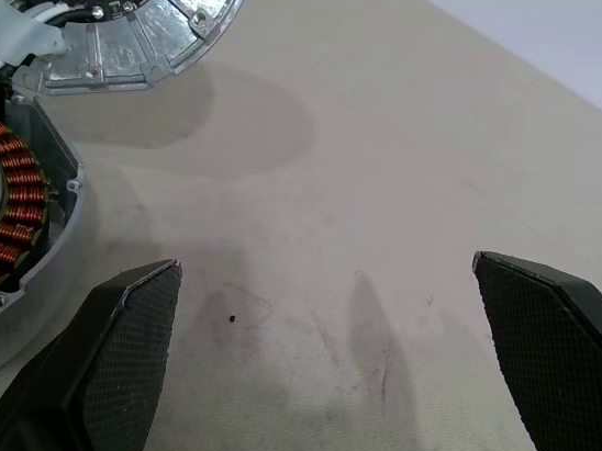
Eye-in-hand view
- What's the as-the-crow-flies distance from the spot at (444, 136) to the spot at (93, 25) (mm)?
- 211 mm
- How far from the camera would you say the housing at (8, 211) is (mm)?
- 98 mm
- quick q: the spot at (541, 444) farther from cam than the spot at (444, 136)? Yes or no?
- no
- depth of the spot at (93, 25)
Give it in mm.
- 115 mm
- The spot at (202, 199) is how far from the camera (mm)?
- 152 mm
